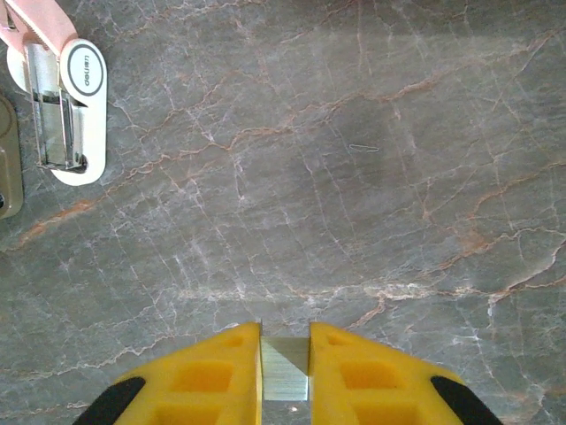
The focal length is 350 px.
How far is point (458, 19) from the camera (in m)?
0.133
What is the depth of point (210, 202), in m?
0.167
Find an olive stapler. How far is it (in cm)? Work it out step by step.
Location: (7, 160)
Edge pixels: (11, 105), (11, 215)
Size in the image = 215 − 105 = 110 px
Physical size ≈ 5.7 cm
Depth = focal length × physical size ÷ size in the image = 350 × 5.7 ÷ 110 = 18.1 cm
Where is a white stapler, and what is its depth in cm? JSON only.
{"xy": [84, 106], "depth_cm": 15.4}
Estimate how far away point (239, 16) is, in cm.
14.6
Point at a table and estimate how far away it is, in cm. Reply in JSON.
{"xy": [354, 266], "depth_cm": 16.1}
